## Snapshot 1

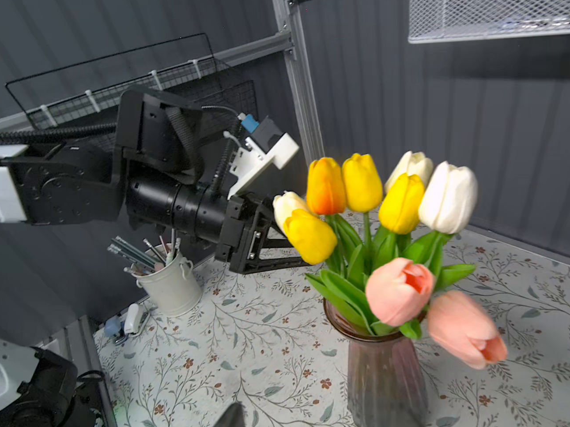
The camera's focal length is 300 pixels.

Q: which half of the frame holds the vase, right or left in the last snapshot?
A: Right.
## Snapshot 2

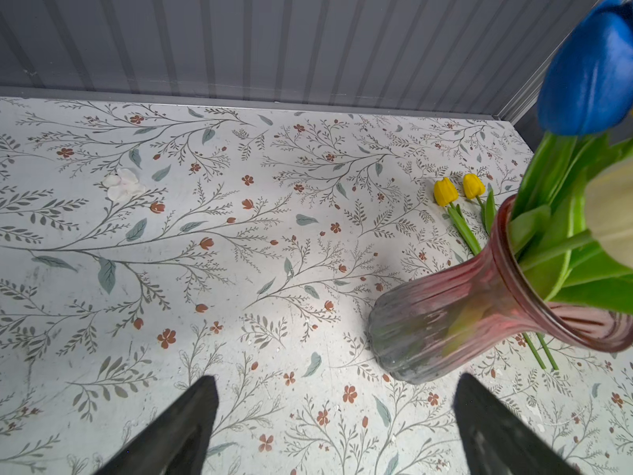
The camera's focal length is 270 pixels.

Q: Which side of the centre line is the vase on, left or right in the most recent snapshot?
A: Right.
